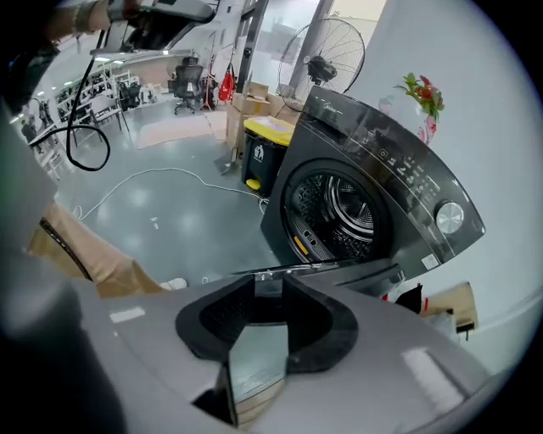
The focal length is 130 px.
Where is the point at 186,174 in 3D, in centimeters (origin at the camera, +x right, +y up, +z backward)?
(-75.5, 35.2, -100.0)

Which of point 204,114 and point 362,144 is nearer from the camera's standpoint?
point 362,144

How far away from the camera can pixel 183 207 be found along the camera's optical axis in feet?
2.703

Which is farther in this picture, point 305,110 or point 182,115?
point 182,115

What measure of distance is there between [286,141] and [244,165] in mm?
429

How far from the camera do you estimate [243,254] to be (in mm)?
758

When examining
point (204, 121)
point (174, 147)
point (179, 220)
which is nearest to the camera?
point (179, 220)

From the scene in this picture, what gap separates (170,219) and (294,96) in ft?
5.622

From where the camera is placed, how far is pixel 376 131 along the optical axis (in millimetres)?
205

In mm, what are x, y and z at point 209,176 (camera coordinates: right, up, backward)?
(-548, 328, -1054)

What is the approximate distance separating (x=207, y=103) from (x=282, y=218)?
3098 mm

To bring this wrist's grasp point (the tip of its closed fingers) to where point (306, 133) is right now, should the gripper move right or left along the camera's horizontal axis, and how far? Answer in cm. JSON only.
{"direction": "right", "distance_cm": 12.2}

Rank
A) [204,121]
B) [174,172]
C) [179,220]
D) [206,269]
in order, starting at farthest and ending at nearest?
[204,121] > [174,172] > [179,220] > [206,269]

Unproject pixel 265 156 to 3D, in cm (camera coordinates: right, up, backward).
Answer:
(-3.2, 37.9, -80.7)

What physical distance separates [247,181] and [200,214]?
47.2 centimetres

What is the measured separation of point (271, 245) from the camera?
2.668 ft

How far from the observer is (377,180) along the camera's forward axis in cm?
23.8

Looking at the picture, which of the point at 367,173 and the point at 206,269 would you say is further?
the point at 206,269

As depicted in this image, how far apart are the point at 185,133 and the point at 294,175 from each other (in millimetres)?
1849

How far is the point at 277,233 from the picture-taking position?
707 millimetres

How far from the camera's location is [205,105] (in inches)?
82.95

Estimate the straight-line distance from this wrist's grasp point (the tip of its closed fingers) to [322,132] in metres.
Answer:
0.388

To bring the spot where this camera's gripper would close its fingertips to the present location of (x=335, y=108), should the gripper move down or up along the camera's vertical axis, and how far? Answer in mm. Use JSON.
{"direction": "up", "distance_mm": 331}

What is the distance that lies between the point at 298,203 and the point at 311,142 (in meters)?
0.263

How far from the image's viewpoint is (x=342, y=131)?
0.271m

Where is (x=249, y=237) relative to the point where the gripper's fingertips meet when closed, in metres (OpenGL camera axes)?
(-0.137, -0.107, -0.727)

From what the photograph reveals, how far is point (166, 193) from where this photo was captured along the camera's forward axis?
0.838 meters
